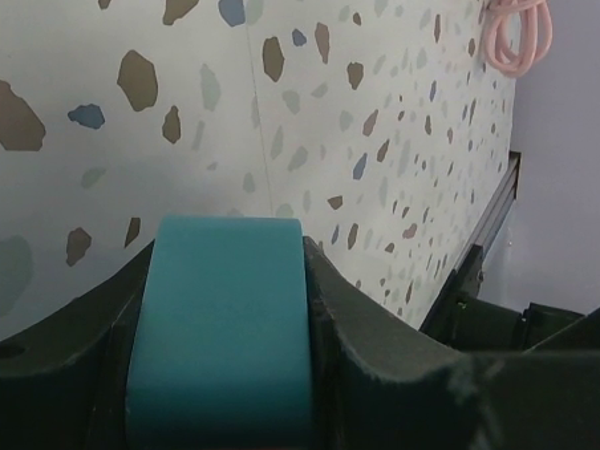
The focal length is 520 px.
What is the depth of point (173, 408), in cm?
8.2
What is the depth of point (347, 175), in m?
0.29
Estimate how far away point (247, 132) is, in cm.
20.8
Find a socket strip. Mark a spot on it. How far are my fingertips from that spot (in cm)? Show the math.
Where the fingertips would meet: at (236, 243), depth ≈ 14.8 cm
Socket strip: at (217, 367), depth ≈ 8.4 cm
Forward = object depth - fingertip depth = 8.4 - 14.8 = -6.4 cm
Right of the fingertips ≈ 0.0 cm
Down from the fingertips ≈ 1.0 cm
Straight-line distance = sqrt(forward^2 + right^2 + down^2) = sqrt((-6.4)^2 + 0.0^2 + 1.0^2) = 6.5 cm
